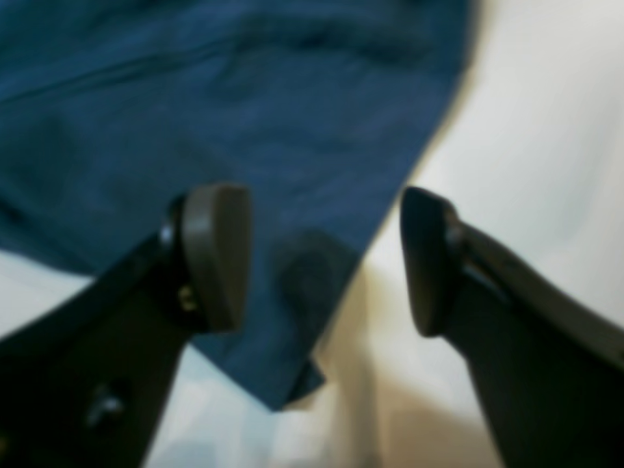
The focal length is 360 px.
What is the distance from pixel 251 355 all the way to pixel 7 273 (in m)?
0.10

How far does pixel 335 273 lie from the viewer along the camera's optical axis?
14.4 cm

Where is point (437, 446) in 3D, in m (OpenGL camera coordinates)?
(0.054, -0.091, -0.150)

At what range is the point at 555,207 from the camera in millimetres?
151

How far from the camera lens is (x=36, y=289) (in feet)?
0.46

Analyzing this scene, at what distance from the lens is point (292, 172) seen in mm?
144

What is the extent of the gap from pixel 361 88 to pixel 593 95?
10.3 centimetres

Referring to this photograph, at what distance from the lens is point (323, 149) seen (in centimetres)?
14.5

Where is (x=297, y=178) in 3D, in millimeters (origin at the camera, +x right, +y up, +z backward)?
(-6, 22, -144)

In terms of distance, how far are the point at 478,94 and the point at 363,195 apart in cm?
6.5

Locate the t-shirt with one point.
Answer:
(200, 110)

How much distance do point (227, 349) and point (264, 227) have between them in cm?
5.1

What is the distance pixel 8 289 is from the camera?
0.14 metres

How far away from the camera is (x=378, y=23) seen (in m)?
0.14

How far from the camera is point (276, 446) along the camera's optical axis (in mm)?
145
